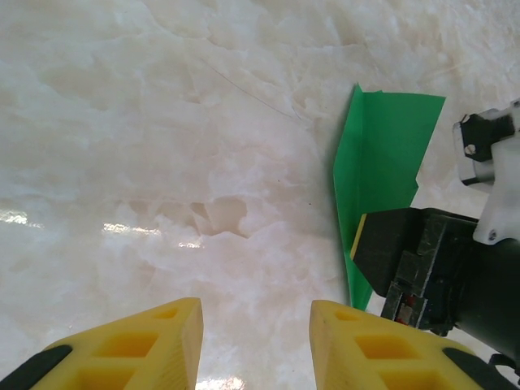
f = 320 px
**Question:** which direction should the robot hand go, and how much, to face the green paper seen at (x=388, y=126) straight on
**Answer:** right: 0.104 metres, up: 0.012 metres

